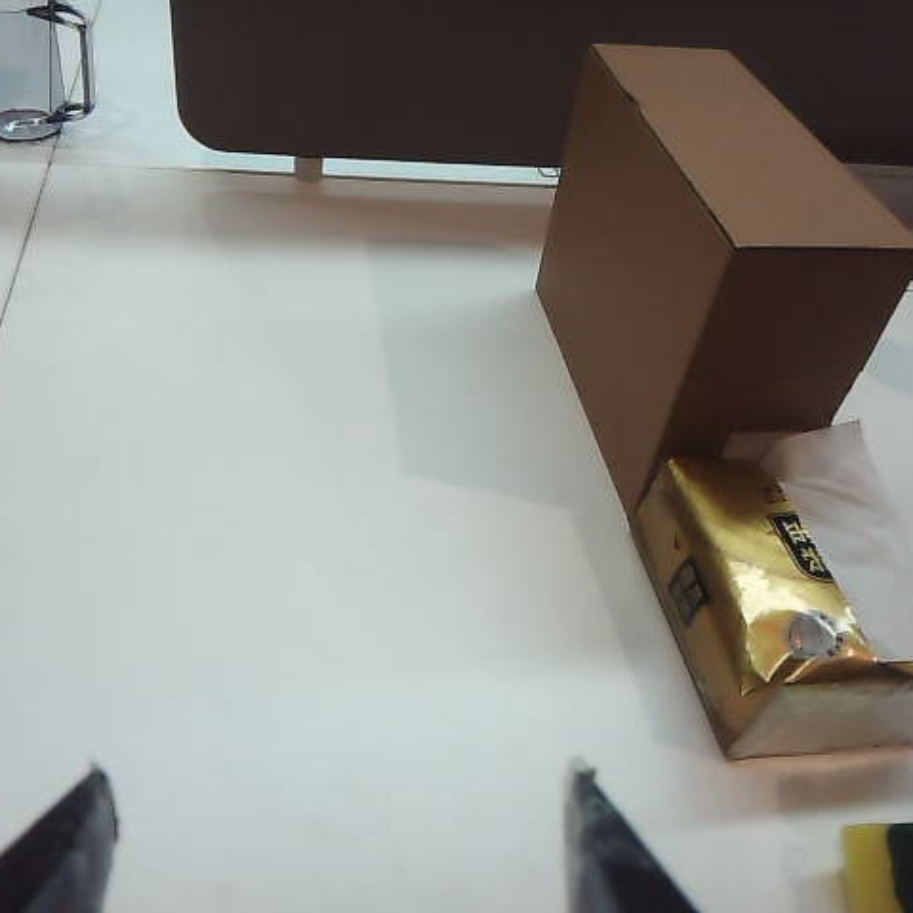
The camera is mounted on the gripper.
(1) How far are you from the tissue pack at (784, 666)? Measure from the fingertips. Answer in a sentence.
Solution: The tissue pack at (784, 666) sits 12.1 in from the gripper's fingertips.
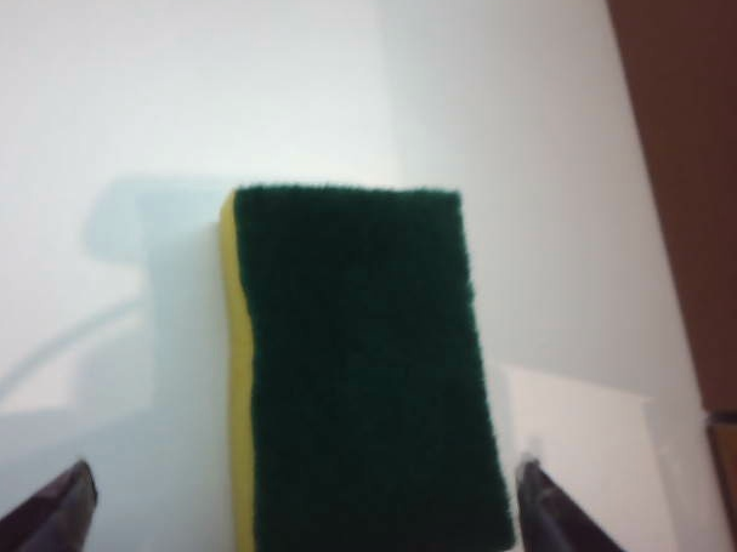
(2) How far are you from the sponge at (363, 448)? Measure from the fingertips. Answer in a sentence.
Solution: The sponge at (363, 448) sits 1.9 in from the gripper's fingertips.
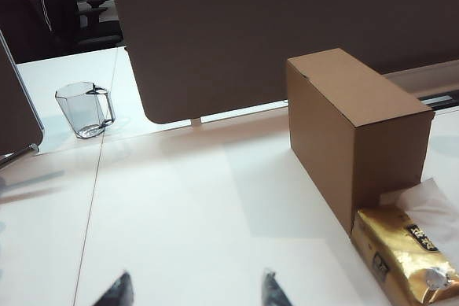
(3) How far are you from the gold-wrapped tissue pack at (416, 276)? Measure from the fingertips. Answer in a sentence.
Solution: The gold-wrapped tissue pack at (416, 276) sits 13.1 in from the gripper's fingertips.
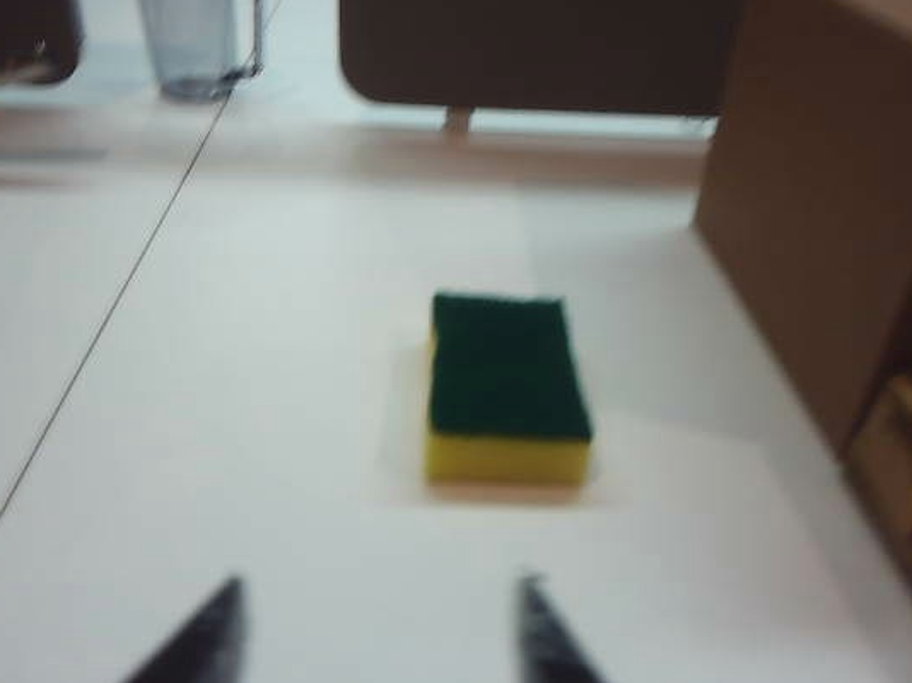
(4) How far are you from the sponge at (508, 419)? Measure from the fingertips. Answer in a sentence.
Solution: The sponge at (508, 419) sits 9.3 in from the gripper's fingertips.
